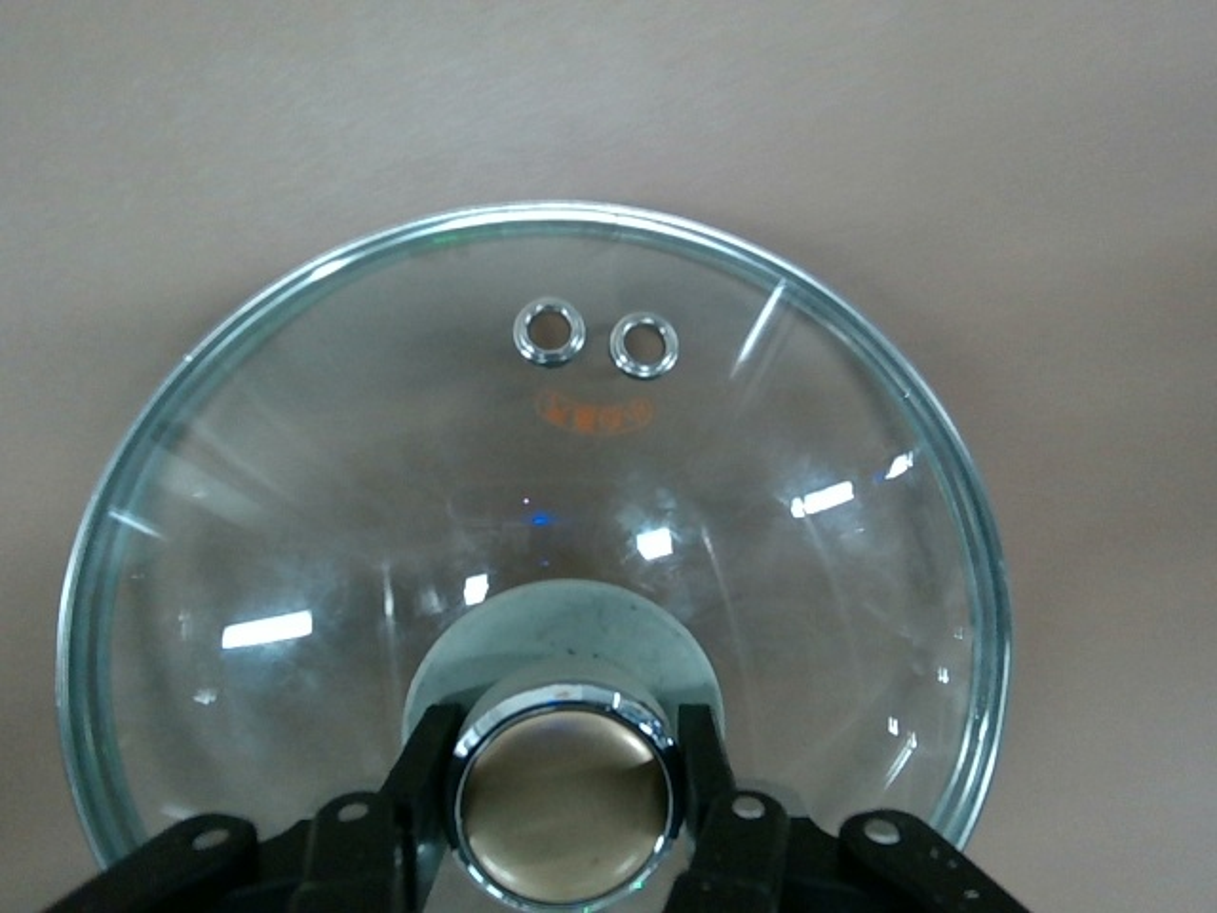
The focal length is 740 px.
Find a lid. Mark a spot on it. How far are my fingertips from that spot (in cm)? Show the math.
Where the fingertips would meet: at (568, 743), depth: about 16.4 cm
Lid: at (480, 404), depth: about 17.8 cm
Forward = object depth - fingertip depth = 17.8 - 16.4 = 1.4 cm
Right of the fingertips: about -2.2 cm
Down from the fingertips: about -7.7 cm
Distance = sqrt(forward^2 + right^2 + down^2) = sqrt(1.4^2 + (-2.2)^2 + (-7.7)^2) = 8.1 cm
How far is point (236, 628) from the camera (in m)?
0.181
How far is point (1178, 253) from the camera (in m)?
0.205
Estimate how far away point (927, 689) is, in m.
0.219
